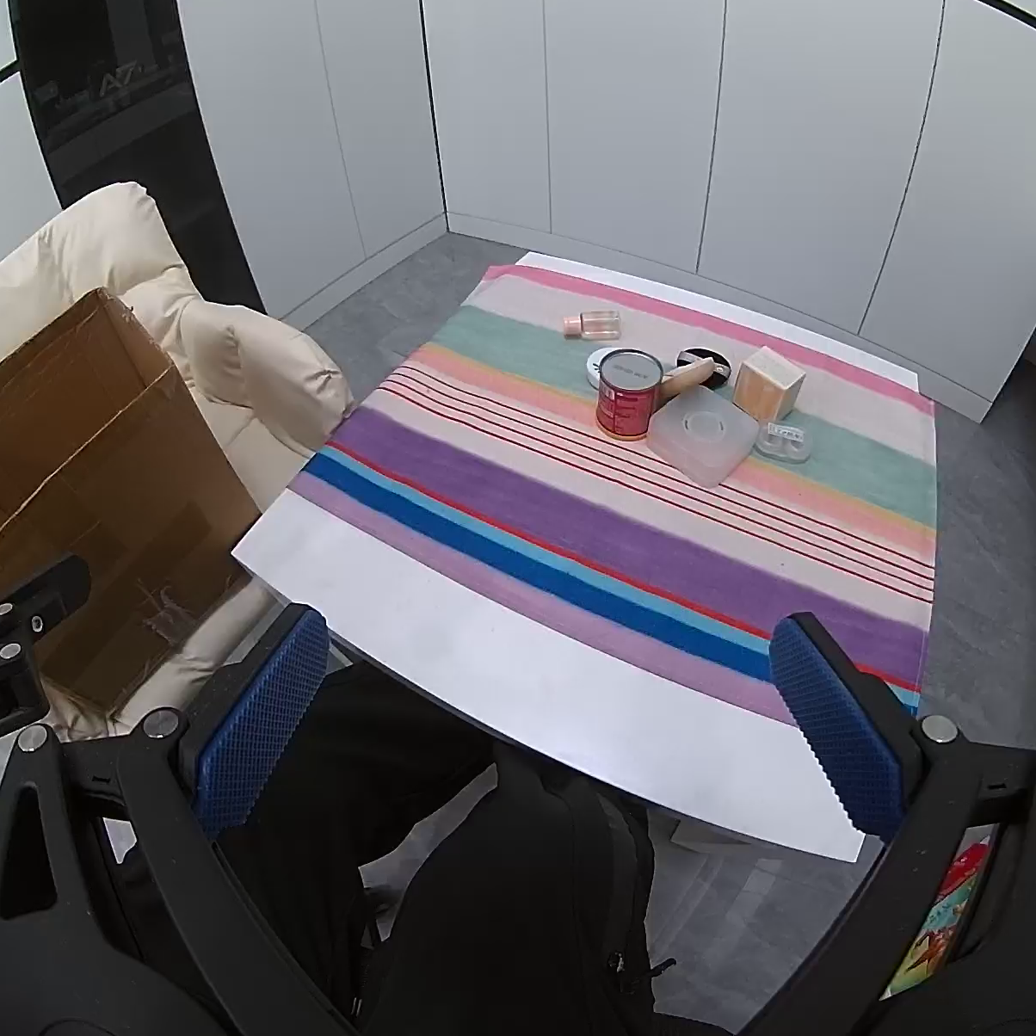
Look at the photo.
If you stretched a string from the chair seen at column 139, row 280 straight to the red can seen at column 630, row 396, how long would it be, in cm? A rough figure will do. Approx. 65 centimeters
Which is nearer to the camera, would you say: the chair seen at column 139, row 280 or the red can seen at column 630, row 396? The red can
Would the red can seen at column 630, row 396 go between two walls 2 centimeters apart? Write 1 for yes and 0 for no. 0
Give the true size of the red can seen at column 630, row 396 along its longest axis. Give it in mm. Approx. 79 millimeters
